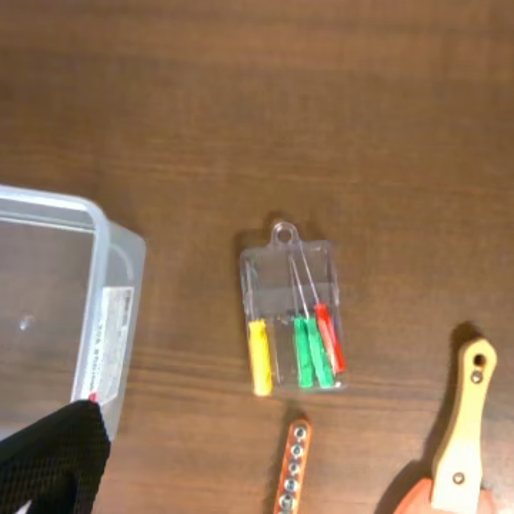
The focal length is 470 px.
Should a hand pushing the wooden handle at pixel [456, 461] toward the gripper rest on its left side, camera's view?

no

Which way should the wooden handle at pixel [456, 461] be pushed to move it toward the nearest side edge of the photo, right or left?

right

